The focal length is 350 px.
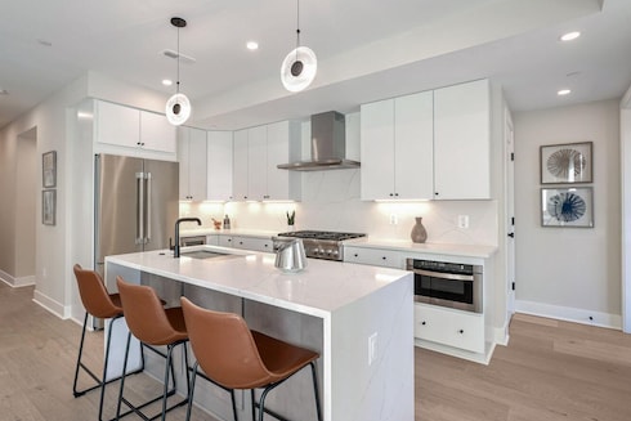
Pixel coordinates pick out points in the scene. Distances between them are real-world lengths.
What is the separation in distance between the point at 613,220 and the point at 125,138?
555 centimetres

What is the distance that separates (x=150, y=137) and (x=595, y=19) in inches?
168

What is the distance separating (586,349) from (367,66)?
129 inches

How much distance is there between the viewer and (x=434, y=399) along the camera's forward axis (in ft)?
8.25

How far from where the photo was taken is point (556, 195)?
429 centimetres

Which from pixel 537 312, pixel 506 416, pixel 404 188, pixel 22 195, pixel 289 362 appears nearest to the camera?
pixel 289 362

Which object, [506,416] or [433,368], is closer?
[506,416]

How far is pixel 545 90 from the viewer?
3605 millimetres

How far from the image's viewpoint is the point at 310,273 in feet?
6.52

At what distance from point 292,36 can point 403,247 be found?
2.16m

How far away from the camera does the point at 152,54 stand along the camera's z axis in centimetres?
314

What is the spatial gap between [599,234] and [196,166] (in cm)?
501

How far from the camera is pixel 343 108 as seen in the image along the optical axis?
4.15 m

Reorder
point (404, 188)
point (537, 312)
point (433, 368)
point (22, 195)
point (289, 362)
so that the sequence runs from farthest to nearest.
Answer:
point (22, 195)
point (537, 312)
point (404, 188)
point (433, 368)
point (289, 362)

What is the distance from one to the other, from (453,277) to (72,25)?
3780 millimetres

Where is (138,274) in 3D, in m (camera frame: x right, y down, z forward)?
(-1.42, 0.51, 2.67)

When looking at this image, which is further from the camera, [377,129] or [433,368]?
[377,129]

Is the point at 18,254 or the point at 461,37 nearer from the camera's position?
the point at 461,37

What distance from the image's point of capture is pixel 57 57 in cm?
312

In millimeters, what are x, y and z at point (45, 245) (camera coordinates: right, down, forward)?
(-3573, 457, 4320)

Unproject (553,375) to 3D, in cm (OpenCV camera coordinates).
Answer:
(186, 130, 294)

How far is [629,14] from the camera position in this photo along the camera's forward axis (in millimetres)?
2223

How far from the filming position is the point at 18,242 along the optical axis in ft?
17.2
